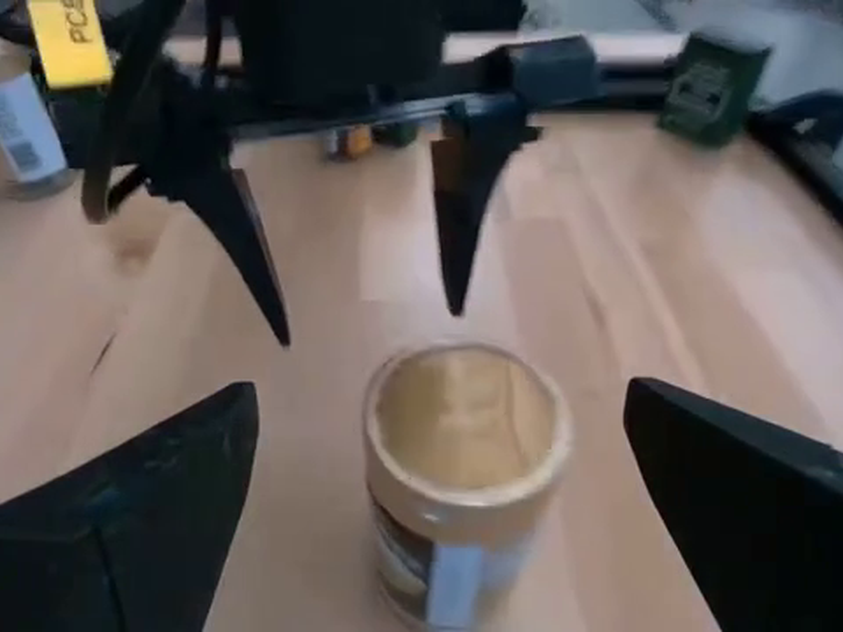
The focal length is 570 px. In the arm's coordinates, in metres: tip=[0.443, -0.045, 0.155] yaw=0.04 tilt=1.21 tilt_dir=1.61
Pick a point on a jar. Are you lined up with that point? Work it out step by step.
Jar: at (466, 466)
Where the gripper would land if lowered straight down: below the picture
Gap right in the picture ≈ 0.012 m
Gap up in the picture ≈ 0.017 m
Picture right, in the arm's axes = (cos(yaw), sin(yaw)) = (cos(0.04), sin(0.04)) = (0.999, 0.040)
Picture up, in the arm's axes = (-sin(yaw), cos(yaw)) = (-0.040, 0.999)
Move = gap right × picture right + gap up × picture up = 0.012 × (0.999, 0.040) + 0.017 × (-0.040, 0.999) = (0.011, 0.017) m
Goal = tip + move = (0.443, -0.045) + (0.011, 0.017) = (0.454, -0.028) m
Distance to move = √(0.011² + 0.017²) = 0.02025 m
Lined up (within 0.02 m)? 0.02025 ≥ 0.02, so no
